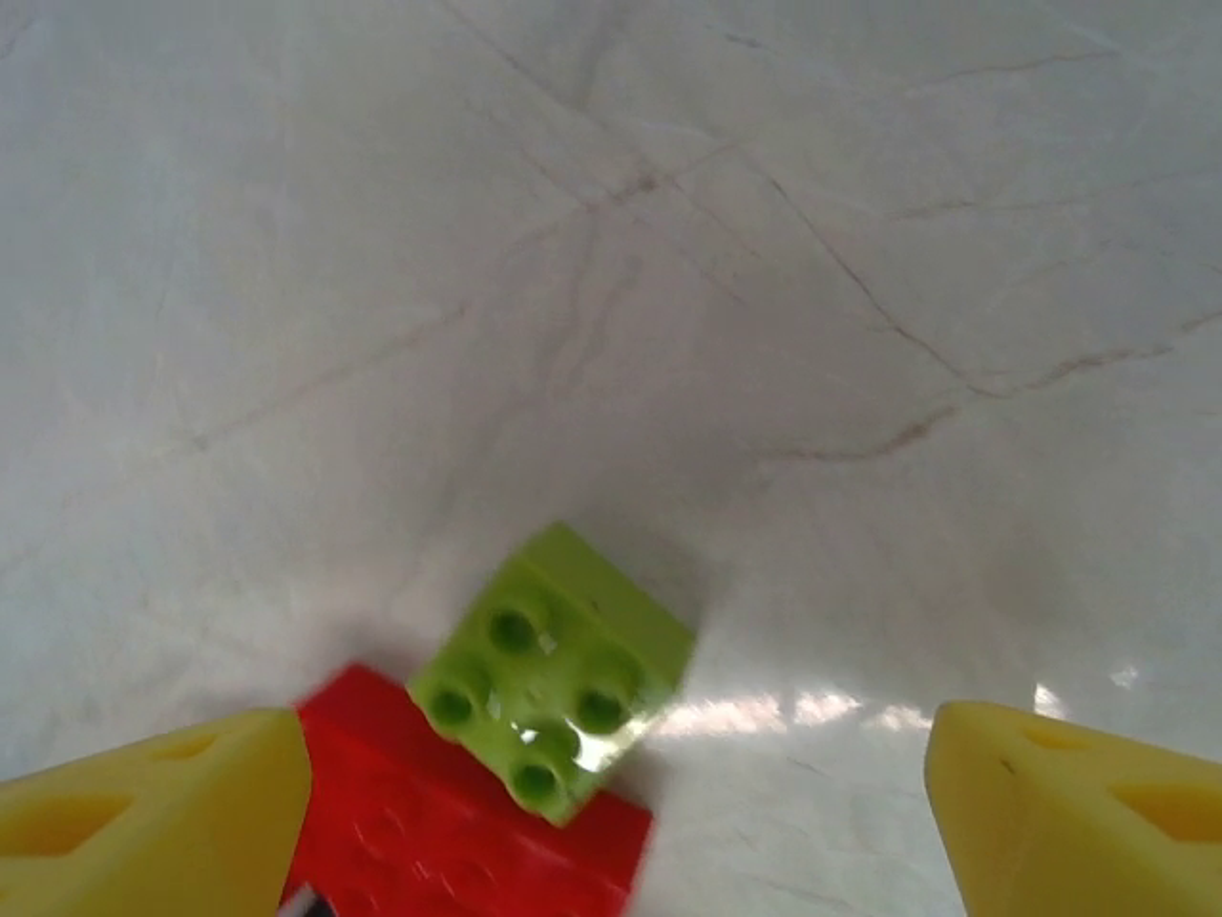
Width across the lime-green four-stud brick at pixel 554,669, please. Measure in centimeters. Around 3.1 cm, I'd say.
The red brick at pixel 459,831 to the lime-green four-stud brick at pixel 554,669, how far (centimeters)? It comes to 3.4 cm.
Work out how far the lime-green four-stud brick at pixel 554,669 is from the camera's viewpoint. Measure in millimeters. It's 110 mm away.
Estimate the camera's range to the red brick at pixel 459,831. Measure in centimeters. Around 11.9 cm.
